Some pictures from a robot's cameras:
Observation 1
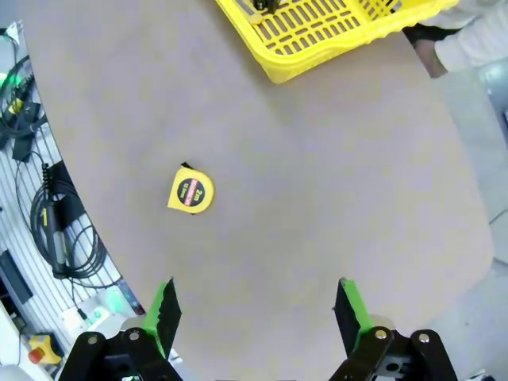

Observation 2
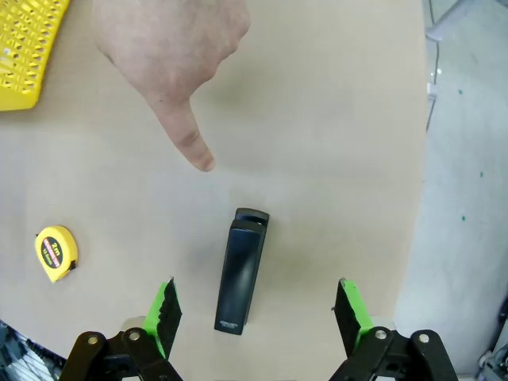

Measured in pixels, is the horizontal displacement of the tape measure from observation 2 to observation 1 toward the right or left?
right
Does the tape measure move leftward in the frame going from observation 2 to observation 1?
no
